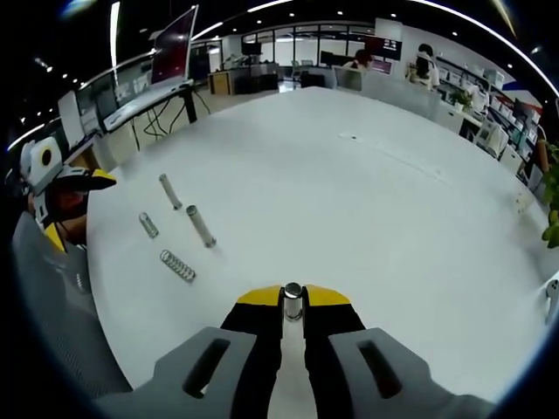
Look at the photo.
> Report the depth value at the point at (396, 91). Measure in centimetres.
77.5 cm
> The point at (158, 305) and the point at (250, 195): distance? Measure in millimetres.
192 mm
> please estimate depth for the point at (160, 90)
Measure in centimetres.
38.1 cm
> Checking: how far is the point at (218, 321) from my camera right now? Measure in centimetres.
13.9 cm
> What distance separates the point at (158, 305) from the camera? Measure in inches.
5.6 in
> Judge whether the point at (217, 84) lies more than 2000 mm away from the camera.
yes
